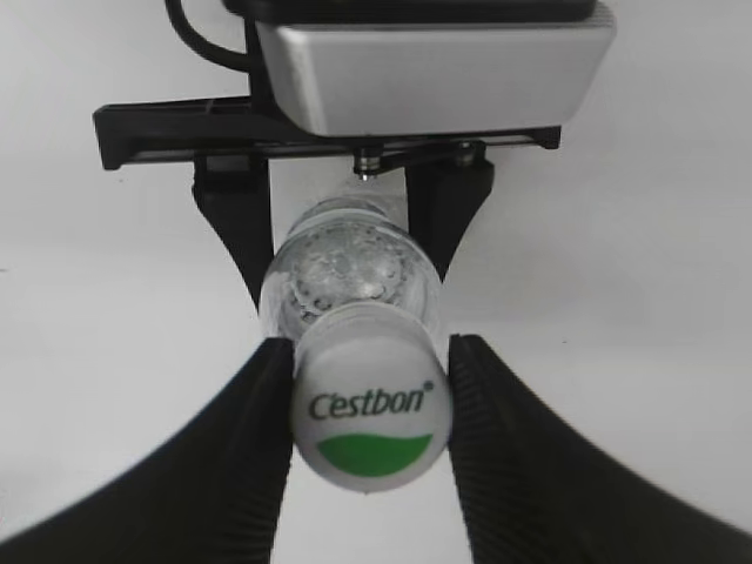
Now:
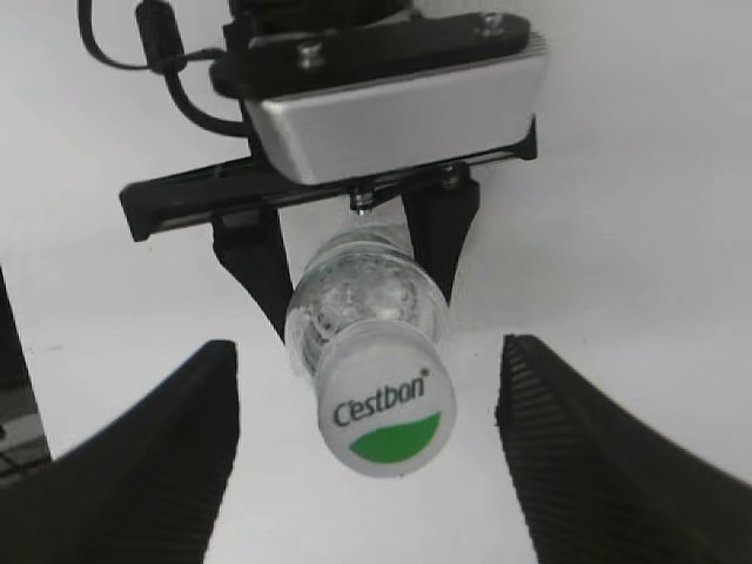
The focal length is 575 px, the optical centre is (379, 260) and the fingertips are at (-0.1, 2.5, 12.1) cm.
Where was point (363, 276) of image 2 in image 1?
[351, 247]
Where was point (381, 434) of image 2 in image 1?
[359, 440]
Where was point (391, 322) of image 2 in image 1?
[392, 309]
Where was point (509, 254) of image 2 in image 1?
[505, 246]
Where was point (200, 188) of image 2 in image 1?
[187, 122]
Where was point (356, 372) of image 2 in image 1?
[347, 363]
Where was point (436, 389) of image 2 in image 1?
[434, 407]
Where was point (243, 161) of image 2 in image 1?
[240, 100]
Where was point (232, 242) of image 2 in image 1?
[214, 187]
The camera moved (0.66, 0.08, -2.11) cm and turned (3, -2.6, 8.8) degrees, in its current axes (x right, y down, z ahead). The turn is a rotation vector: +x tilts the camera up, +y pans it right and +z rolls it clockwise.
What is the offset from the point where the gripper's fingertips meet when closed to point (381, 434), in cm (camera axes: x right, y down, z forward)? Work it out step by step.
Same point in image 1: (359, 440)
Lens distortion: small
Without the rotation = (359, 440) rotated by (-3, 2.6, -8.8) degrees = (416, 473)
Shift in y = 473 − 434 = 39 px
Pixels from centre = 473 − 260 = 213 px
Depth = (focal length × move down − pixels from centre × move ahead) ÷ shift = (575 × 0.08 − 213 × (-2.11)) ÷ 39 = (46 − (-449.43)) ÷ 39 = 495.43 ÷ 39 = 12.7 cm
Right of the camera = (x − centre x) × depth ÷ focal length = (381 − 379) × 12.7 ÷ 575 = 0.0 cm
Down from the camera = (y − centre y) × depth ÷ focal length = (434 − 260) × 12.7 ÷ 575 = 3.8 cm
Offset = (right, down, depth) − fingertips = (0.0, 3.8, 12.7) − (-0.1, 2.5, 12.1) = (0.1, 1.3, 0.6) cm
Between the fingers? maybe
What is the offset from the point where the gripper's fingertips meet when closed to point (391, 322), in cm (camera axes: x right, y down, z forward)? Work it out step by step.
Same point in image 1: (392, 309)
Lens distortion: small
Without the rotation = (392, 309) rotated by (-3, 2.6, -8.8) degrees = (428, 335)
Shift in x = 428 − 391 = 37 px
Pixels from centre = 428 − 379 = 49 px
Depth = (focal length × move right − pixels from centre × move ahead) ÷ shift = (575 × 0.66 − 49 × (-2.11)) ÷ 37 = (379.5 − (-103.39)) ÷ 37 = 482.89 ÷ 37 = 13.1 cm
Right of the camera = (x − centre x) × depth ÷ focal length = (391 − 379) × 13.1 ÷ 575 = 0.3 cm
Down from the camera = (y − centre y) × depth ÷ focal length = (322 − 260) × 13.1 ÷ 575 = 1.4 cm
Offset = (right, down, depth) − fingertips = (0.3, 1.4, 13.1) − (-0.1, 2.5, 12.1) = (0.4, -1.1, 1.0) cm
Between the fingers? maybe
